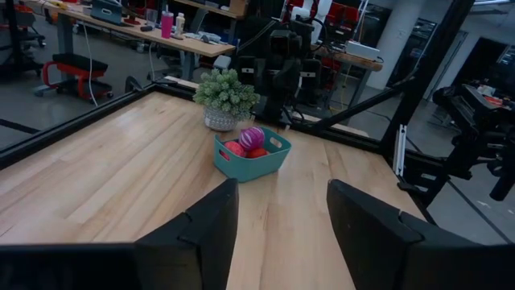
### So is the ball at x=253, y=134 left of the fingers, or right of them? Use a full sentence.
The lateral correction needed for the ball at x=253, y=134 is to the left.

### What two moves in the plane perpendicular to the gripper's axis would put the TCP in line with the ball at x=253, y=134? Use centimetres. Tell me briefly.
The gripper should go 2.4 centimetres left and 9.8 centimetres down.

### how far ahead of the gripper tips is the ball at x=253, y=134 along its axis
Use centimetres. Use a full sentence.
Along where the gripper points, the separation between its tips and the ball at x=253, y=134 is 40.5 centimetres.

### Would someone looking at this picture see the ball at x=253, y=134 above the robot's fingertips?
Yes.

